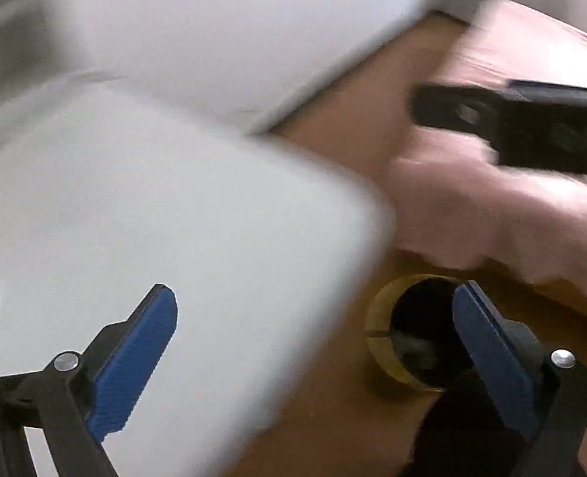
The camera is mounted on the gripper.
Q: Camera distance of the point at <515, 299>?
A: 34.1 inches
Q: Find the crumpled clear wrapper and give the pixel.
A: I don't see the crumpled clear wrapper anywhere in the frame.
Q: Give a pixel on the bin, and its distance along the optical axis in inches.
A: <383, 323>, 24.7 inches
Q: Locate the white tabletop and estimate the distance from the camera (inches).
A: <135, 218>, 9.4 inches
